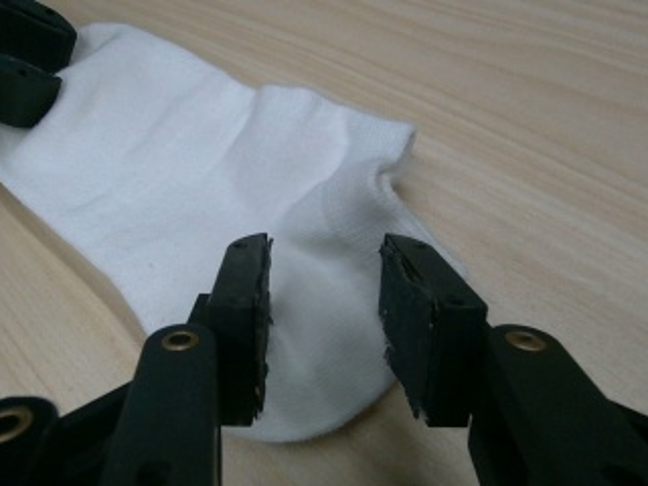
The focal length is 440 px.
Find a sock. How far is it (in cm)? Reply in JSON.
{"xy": [193, 171], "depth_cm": 13.7}
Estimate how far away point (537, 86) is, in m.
0.146
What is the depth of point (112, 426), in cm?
6.2
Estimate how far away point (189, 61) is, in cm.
16.6
